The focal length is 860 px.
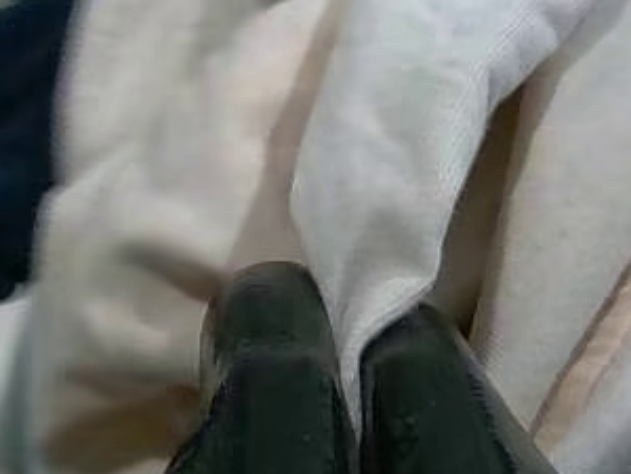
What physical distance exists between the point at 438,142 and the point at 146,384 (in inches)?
2.10

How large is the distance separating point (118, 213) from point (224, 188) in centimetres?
1.7

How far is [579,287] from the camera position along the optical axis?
102 mm

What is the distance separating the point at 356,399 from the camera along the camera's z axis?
7.5cm

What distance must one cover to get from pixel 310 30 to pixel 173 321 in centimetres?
4.6

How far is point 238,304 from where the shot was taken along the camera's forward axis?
80 mm

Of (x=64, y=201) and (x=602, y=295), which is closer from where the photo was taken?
(x=602, y=295)

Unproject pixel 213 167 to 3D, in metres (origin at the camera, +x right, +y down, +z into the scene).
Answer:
(-0.014, -0.009, 0.117)

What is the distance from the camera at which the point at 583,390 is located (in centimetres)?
10.4

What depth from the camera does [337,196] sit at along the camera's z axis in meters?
0.090

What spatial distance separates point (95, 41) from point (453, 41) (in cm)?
8.2

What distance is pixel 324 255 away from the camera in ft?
0.286

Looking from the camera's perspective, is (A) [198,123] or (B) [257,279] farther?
(A) [198,123]

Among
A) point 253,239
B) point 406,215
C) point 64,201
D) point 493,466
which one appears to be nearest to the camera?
point 493,466

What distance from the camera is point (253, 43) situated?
12.7cm

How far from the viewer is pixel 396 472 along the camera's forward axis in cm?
6.6

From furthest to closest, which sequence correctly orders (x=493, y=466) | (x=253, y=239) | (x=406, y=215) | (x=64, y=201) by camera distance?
(x=64, y=201)
(x=253, y=239)
(x=406, y=215)
(x=493, y=466)

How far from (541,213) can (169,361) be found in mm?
51

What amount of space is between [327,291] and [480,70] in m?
0.031

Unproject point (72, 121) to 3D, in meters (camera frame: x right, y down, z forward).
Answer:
(-0.043, -0.020, 0.148)

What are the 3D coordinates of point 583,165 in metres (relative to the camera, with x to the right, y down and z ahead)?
(0.032, -0.009, 0.105)

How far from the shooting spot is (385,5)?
10.1 centimetres
